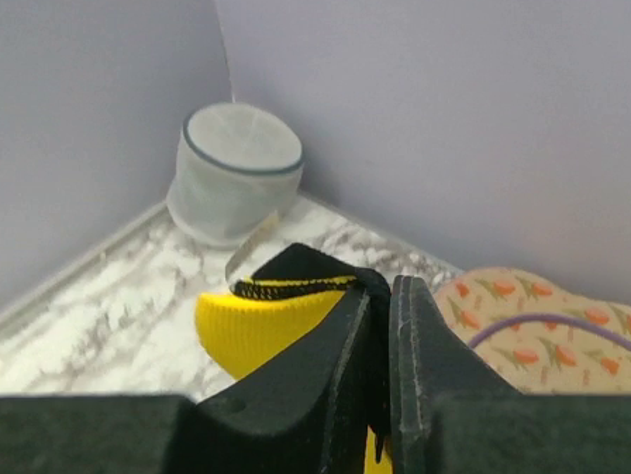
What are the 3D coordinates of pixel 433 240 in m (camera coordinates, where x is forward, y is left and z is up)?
(0.874, -0.172, -0.005)

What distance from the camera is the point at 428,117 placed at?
0.75 m

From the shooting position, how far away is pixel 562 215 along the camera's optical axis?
0.70m

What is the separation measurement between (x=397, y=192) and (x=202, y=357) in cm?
34.1

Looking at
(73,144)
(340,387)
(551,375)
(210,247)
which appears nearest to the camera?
(340,387)

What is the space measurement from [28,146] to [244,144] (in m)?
0.25

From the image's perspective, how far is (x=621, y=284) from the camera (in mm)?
697

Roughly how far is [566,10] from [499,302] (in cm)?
35.2

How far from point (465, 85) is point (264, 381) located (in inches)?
25.69

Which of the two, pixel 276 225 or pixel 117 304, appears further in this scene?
pixel 276 225

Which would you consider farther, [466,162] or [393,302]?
[466,162]

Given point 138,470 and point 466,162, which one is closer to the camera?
point 138,470

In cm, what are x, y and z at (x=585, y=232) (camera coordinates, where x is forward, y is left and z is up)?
(68.7, -32.1, 0.5)

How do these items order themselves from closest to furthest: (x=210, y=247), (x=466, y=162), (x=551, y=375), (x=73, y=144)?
(x=551, y=375), (x=466, y=162), (x=73, y=144), (x=210, y=247)

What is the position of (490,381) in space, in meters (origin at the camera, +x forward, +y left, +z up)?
(0.081, -0.024, -0.020)

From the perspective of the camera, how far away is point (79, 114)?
2.625 ft

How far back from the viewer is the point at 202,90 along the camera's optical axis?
93.7 centimetres

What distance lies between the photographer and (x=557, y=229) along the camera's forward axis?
71.3 cm

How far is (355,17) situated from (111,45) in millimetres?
304

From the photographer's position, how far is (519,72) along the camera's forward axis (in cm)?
62.5

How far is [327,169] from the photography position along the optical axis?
3.099 feet

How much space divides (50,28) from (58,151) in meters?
0.15

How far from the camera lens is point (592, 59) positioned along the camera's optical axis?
0.56 meters
